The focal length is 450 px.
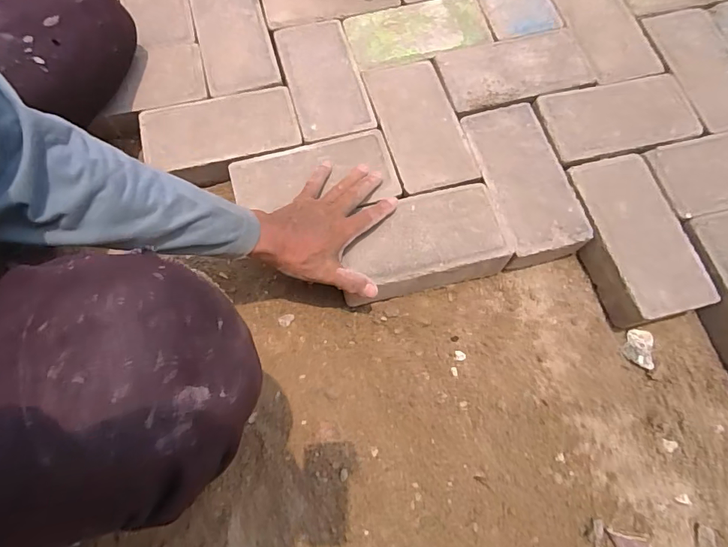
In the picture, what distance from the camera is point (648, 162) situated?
61.4cm

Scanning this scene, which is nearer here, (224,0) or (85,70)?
(85,70)

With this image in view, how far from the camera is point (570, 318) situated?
61.4 centimetres

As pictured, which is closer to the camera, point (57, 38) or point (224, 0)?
point (57, 38)

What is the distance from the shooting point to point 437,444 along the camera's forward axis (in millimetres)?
543

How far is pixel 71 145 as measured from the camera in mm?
318

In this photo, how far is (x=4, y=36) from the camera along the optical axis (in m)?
0.440

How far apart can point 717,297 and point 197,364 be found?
613 millimetres

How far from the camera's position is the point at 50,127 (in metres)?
0.308

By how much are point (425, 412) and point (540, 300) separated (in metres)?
0.217

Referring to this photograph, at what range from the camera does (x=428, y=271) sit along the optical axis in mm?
542

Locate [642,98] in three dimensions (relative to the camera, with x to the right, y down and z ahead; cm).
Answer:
(38.3, -24.3, 63.7)

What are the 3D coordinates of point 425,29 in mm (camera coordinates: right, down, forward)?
(91, -365, 660)

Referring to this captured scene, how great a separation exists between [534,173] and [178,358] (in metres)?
0.532

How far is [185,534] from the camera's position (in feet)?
1.651

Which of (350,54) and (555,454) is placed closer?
(555,454)

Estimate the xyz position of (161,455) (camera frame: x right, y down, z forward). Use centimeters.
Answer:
(-8.6, 7.6, 19.0)

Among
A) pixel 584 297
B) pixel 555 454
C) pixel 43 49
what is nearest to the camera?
pixel 43 49

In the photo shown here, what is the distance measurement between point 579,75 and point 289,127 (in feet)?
1.365

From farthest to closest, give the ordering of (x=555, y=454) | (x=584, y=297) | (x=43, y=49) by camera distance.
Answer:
(x=584, y=297)
(x=555, y=454)
(x=43, y=49)

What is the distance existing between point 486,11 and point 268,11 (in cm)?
33.3

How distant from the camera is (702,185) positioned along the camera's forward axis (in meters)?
0.602

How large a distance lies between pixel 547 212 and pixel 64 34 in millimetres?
612
